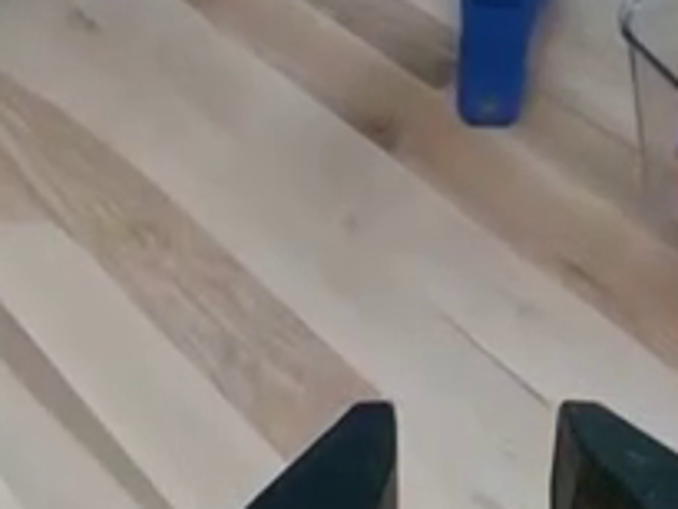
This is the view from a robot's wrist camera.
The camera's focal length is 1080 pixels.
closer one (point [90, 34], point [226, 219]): point [226, 219]
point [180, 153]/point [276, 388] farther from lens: point [180, 153]
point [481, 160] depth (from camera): 49 cm
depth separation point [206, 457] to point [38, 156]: 12 cm
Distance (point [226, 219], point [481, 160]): 12 cm
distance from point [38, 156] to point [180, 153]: 8 cm
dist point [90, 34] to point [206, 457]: 28 cm
